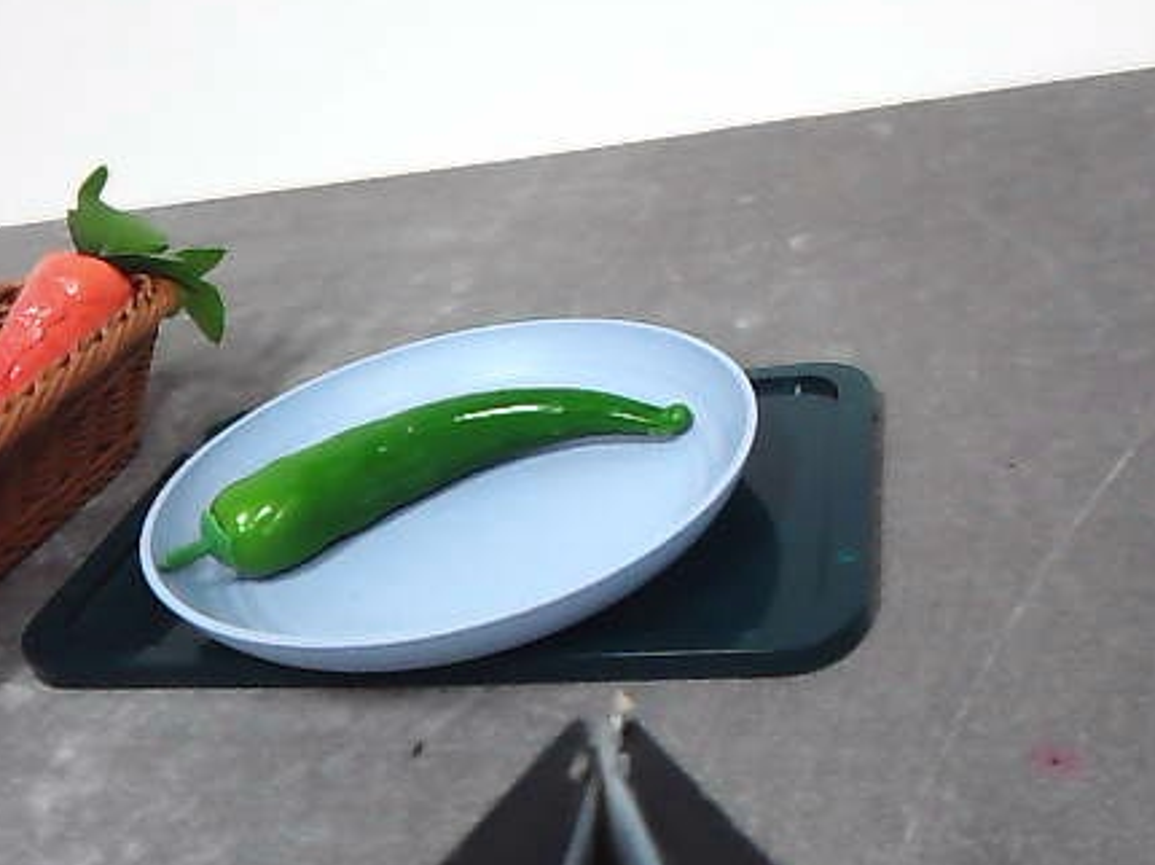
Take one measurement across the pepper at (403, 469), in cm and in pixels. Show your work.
Physical size ~ 15.6 cm
Opposite edges: (170, 550), (620, 394)
Size in pixels = sqrt((620 - 170)**2 + (550 - 394)**2) = 476 px
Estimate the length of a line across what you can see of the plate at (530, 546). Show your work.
Physical size ~ 19.1 cm
Opposite edges: (150, 589), (755, 407)
Size in pixels = sqrt((755 - 150)**2 + (589 - 407)**2) = 632 px
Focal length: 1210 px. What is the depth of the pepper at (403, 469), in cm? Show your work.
Distance from the camera = focal length * physical size / size in pixels = 1210 * 15.6 / 476 = 39.7 cm
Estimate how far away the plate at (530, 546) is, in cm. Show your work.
Distance from the camera = focal length * physical size / size in pixels = 1210 * 19.1 / 632 = 36.6 cm
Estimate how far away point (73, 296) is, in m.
0.469
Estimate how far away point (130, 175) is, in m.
0.802
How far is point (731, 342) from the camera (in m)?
0.487
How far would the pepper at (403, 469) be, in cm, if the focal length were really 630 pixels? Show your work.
Distance from the camera = focal length * physical size / size in pixels = 630 * 15.6 / 476 = 20.6 cm
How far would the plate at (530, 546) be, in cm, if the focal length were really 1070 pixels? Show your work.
Distance from the camera = focal length * physical size / size in pixels = 1070 * 19.1 / 632 = 32.3 cm
